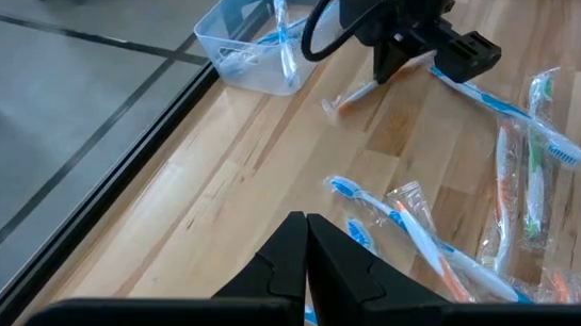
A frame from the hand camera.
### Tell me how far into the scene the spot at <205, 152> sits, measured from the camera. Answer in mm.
411 mm.

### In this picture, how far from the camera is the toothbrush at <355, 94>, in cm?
42 cm.

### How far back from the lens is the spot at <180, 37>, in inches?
91 in.

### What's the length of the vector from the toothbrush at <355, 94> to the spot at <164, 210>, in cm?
26 cm.

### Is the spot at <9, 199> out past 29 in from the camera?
Yes.

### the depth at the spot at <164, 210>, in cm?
37 cm.

